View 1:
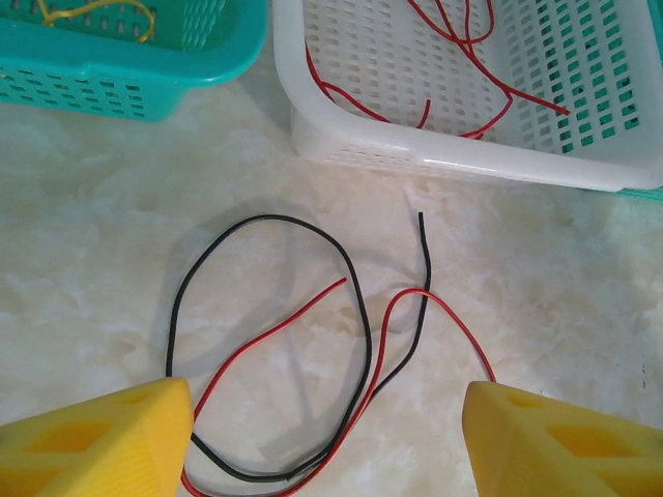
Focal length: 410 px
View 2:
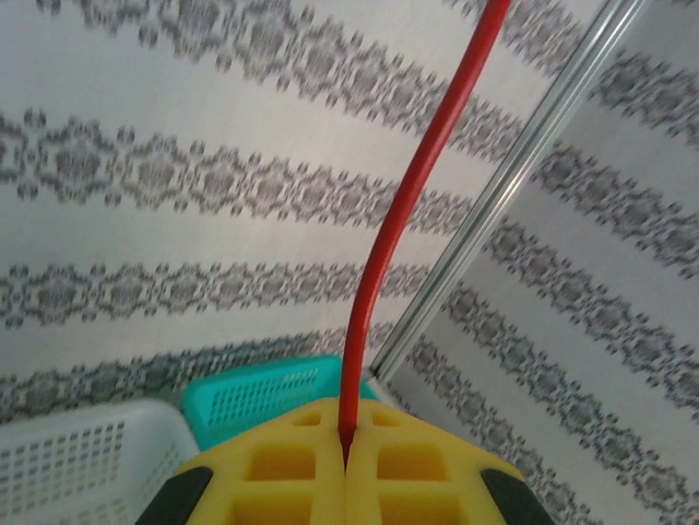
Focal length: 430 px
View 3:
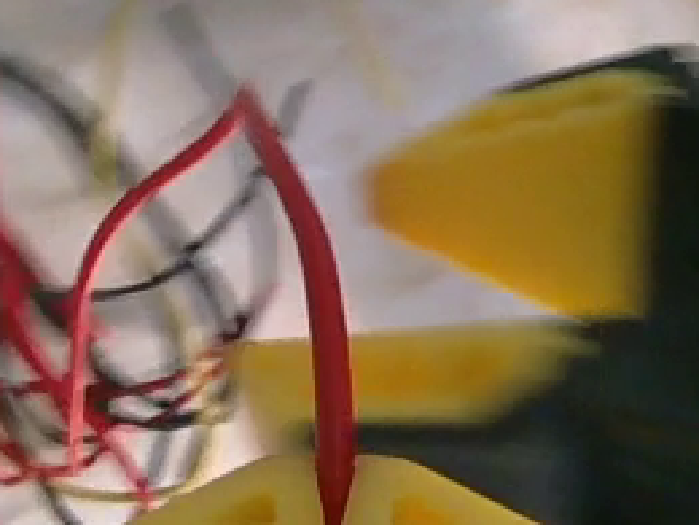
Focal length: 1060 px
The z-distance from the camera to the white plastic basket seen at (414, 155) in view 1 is 7.2 inches.
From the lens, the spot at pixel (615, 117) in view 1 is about 11.0 inches away.
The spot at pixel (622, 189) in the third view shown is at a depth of 7.6 inches.
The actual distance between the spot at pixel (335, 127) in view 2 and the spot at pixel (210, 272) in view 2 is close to 8.2 inches.
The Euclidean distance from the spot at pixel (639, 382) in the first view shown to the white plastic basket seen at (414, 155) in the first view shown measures 12.8 inches.
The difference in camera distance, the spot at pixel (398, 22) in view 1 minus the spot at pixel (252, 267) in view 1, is 3.1 inches.
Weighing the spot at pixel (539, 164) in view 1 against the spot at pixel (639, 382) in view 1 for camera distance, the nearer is the spot at pixel (539, 164) in view 1.
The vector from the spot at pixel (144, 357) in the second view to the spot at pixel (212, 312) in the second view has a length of 3.6 inches.
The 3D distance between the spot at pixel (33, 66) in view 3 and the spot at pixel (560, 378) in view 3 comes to 9.0 inches.
